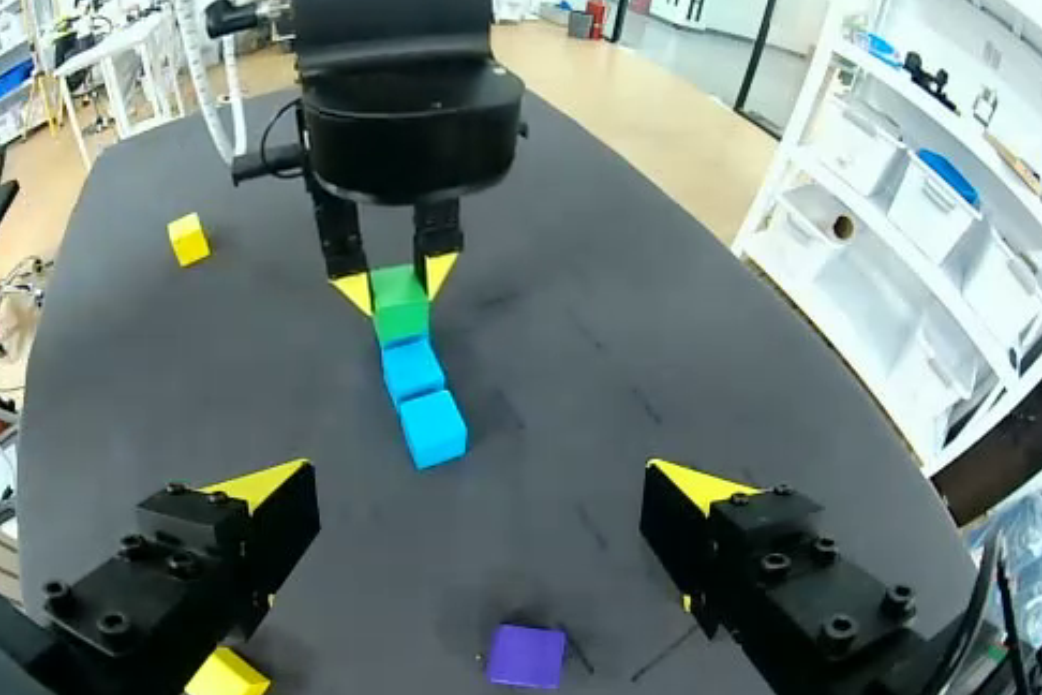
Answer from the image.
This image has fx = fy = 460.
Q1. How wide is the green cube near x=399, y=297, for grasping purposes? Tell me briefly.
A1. It's about 3.2 cm across.

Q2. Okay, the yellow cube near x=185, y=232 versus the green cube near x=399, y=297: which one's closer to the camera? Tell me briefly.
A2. The green cube.

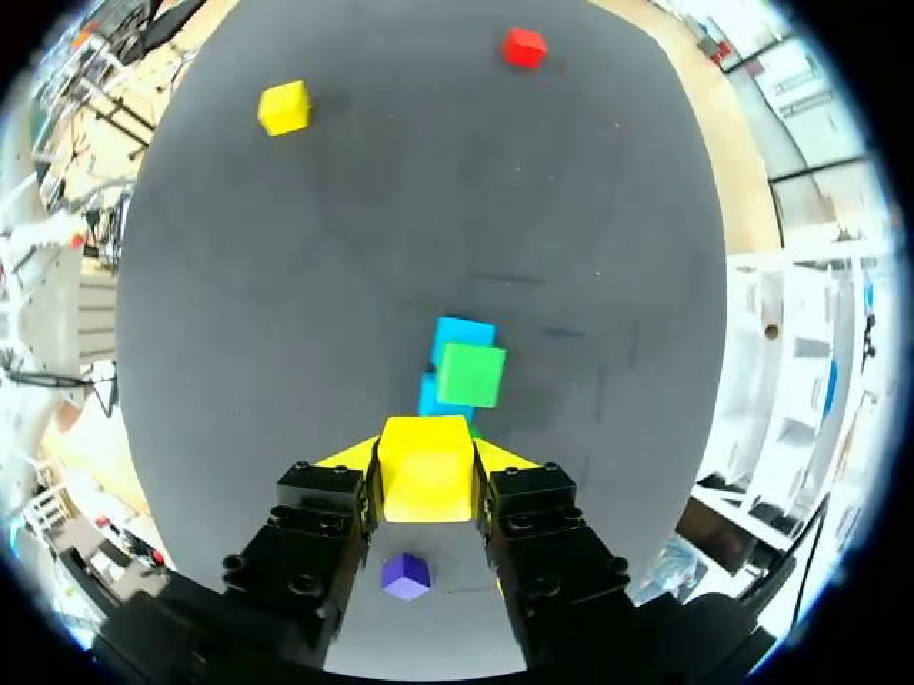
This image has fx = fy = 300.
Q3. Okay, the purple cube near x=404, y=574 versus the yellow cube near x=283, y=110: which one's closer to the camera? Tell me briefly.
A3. The yellow cube.

